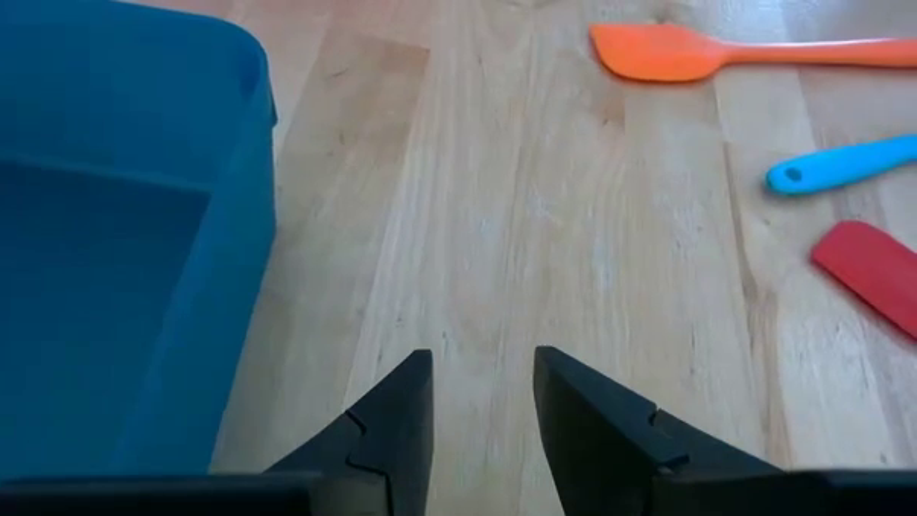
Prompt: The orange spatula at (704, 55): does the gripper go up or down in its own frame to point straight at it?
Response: Up

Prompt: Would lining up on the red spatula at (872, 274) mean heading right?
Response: Yep

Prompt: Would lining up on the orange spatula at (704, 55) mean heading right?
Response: Yep

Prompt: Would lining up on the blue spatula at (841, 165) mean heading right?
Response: Yep

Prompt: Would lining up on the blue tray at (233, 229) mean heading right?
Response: Nope

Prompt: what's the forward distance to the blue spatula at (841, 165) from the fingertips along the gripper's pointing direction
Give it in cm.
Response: Approximately 12.4 centimetres

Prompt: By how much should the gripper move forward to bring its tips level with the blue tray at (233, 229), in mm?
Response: Approximately 23 millimetres

